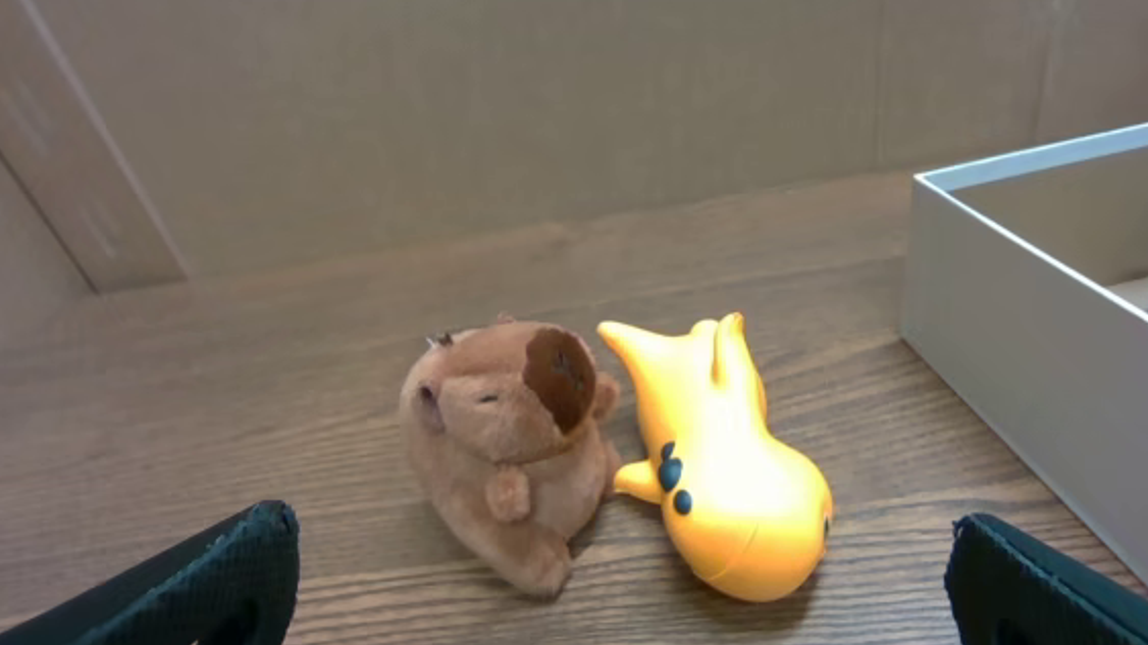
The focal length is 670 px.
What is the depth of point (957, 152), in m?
0.599
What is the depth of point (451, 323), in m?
0.487
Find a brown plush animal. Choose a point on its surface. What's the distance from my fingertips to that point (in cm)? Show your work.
Where the fingertips would meet: at (624, 537), depth ≈ 9.5 cm
Brown plush animal: at (508, 399), depth ≈ 24.5 cm
Forward = object depth − fingertip depth = 24.5 − 9.5 = 15.0 cm
Right of the fingertips ≈ -4.4 cm
Down from the fingertips ≈ 0.2 cm
Distance = √(forward² + right² + down²) = √(15.0² + (-4.4)² + 0.2²) = 15.6 cm
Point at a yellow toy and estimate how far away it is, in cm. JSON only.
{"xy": [739, 492], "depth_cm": 23.6}
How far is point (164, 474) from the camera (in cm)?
38.7
